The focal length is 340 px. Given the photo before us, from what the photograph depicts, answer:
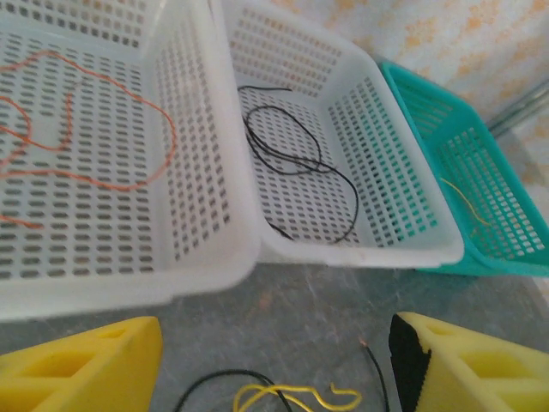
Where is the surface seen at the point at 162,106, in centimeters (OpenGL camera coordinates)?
(-11.4, 10.5, -35.5)

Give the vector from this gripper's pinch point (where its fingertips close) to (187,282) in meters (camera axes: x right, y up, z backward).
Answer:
(-0.046, -0.007, -0.090)

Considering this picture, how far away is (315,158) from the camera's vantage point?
47.4cm

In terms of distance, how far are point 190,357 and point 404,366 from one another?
8.79 inches

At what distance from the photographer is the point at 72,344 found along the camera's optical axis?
0.074m

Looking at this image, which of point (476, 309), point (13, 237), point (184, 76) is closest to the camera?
point (13, 237)

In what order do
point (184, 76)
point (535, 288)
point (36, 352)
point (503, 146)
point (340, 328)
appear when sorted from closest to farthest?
point (36, 352) < point (184, 76) < point (340, 328) < point (535, 288) < point (503, 146)

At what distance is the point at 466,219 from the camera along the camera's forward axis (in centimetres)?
59.8

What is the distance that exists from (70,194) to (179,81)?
0.486 ft

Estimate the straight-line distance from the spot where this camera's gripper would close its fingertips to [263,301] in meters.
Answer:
0.240

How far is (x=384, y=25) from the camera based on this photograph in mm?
489

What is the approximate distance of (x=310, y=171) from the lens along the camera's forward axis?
44.3 centimetres

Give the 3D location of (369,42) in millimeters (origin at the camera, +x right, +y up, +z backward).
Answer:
(151, 250, -510)

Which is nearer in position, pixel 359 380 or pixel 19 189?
pixel 19 189

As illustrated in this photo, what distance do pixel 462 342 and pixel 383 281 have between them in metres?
0.373

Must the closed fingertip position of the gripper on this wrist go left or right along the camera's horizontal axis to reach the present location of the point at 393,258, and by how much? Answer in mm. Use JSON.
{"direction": "right", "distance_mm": 104}

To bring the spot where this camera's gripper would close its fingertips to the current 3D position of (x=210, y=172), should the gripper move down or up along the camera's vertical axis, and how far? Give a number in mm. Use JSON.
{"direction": "up", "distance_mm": 61}

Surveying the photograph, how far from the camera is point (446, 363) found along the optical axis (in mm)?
64

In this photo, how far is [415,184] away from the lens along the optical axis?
410 mm

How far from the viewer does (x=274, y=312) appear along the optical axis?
0.327 meters

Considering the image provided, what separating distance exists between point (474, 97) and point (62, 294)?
75.8 centimetres

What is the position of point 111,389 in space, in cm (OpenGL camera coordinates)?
(-3.3, -3.7, -6.8)

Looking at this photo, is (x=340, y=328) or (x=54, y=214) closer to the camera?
(x=54, y=214)

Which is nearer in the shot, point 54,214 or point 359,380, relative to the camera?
point 54,214

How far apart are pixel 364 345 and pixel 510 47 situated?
0.559m

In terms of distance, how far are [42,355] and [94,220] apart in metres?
0.228

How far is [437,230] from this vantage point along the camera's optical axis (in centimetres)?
37.7
